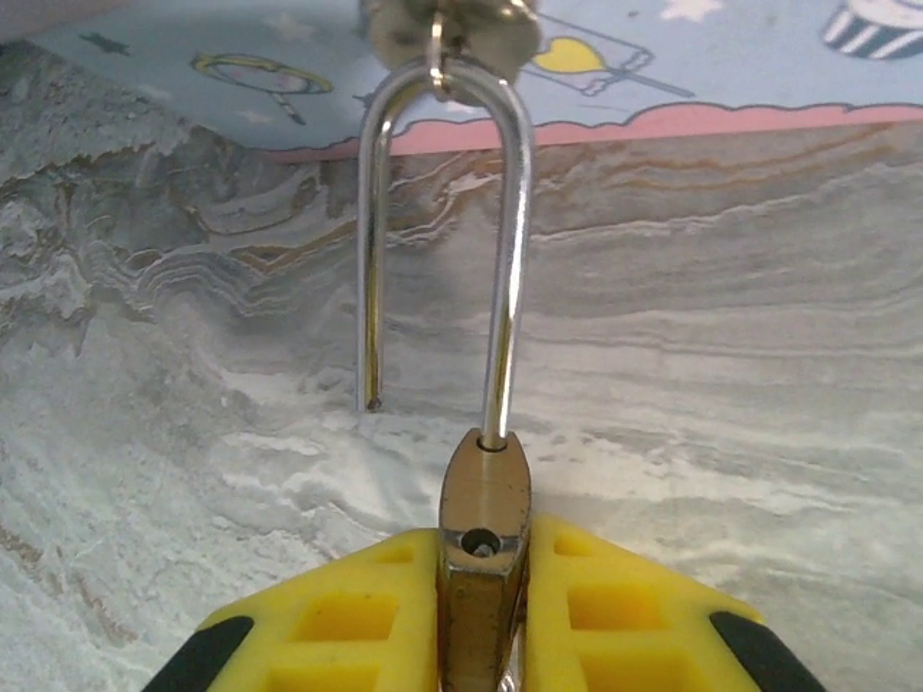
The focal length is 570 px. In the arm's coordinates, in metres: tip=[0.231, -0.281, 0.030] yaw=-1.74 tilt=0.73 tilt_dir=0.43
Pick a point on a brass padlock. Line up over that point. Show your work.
Brass padlock: at (486, 541)
Going straight down, the gripper lands at: (510, 544)
Offset right in the image: about 0.009 m (measured in the arm's xy plane; from this camera angle, the point appears left of the landing spot)
Offset up in the image: about 0.007 m
Image right, in the arm's axes = (cos(yaw), sin(yaw)) = (cos(-1.74), sin(-1.74)) = (-0.168, -0.986)
Image up, in the arm's axes = (-sin(yaw), cos(yaw)) = (0.986, -0.168)
Move = offset right * image right + offset up * image up = 0.009 * (-0.168, -0.986) + 0.007 * (0.986, -0.168) = (0.005, -0.010) m
Goal = tip + move = (0.231, -0.281) + (0.005, -0.010) = (0.236, -0.291) m
Distance to move = sqrt(0.005^2 + (-0.010)^2) = 0.011 m
Lined up before the move (within 0.02 m)? 0.011 < 0.02, so yes
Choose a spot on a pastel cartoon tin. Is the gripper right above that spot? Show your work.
Pastel cartoon tin: at (692, 74)
Going straight down, the gripper lands at: (510, 544)
Offset right in the image: about 0.038 m
Offset up in the image: about 0.070 m
Image right, in the arm's axes = (cos(yaw), sin(yaw)) = (cos(-1.74), sin(-1.74)) = (-0.168, -0.986)
Image up, in the arm's axes = (-sin(yaw), cos(yaw)) = (0.986, -0.168)
Move = offset right * image right + offset up * image up = 0.038 * (-0.168, -0.986) + 0.070 * (0.986, -0.168) = (0.063, -0.049) m
Goal = tip + move = (0.231, -0.281) + (0.063, -0.049) = (0.294, -0.330) m
Distance to move = sqrt(0.063^2 + (-0.049)^2) = 0.080 m
Lined up (within 0.02 m)? 0.080 >= 0.02, so no
